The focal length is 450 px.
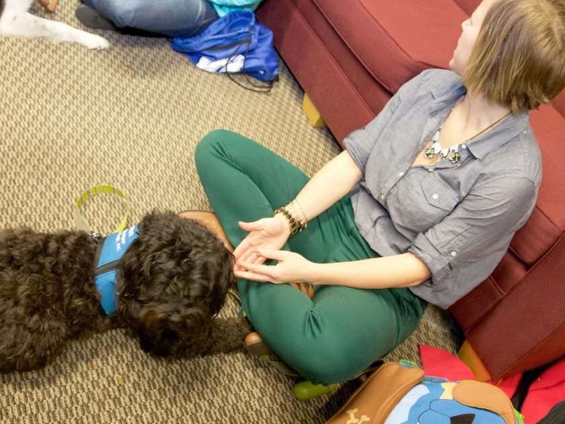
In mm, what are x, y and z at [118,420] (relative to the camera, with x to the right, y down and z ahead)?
(-458, 581, 1250)

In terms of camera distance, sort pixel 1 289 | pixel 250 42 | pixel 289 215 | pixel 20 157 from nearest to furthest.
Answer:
pixel 1 289 < pixel 289 215 < pixel 20 157 < pixel 250 42

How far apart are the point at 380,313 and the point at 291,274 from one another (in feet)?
0.90

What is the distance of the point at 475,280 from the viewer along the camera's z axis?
50.5 inches

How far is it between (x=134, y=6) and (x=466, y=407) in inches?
74.4

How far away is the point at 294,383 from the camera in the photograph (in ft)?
4.74

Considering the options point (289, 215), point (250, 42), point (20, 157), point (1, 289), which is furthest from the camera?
point (250, 42)

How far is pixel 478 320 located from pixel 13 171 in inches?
65.6

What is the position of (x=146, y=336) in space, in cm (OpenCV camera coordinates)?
(-35, 32, 116)

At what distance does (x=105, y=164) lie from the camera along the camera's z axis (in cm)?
169

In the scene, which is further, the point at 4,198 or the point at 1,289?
the point at 4,198

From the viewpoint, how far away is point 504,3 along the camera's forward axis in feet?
3.30

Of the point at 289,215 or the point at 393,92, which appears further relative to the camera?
the point at 393,92

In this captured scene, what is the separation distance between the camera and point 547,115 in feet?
5.37

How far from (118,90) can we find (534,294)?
1.73 m

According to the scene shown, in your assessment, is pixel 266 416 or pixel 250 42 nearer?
pixel 266 416

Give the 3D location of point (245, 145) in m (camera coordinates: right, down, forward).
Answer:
(-0.12, -0.21, 1.46)

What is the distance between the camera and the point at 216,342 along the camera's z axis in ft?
4.51

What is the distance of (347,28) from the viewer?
175cm

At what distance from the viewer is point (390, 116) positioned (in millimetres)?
1345

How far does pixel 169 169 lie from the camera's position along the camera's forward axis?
1.76 m

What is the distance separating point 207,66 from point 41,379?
4.83 feet

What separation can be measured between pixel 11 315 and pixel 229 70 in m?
1.45
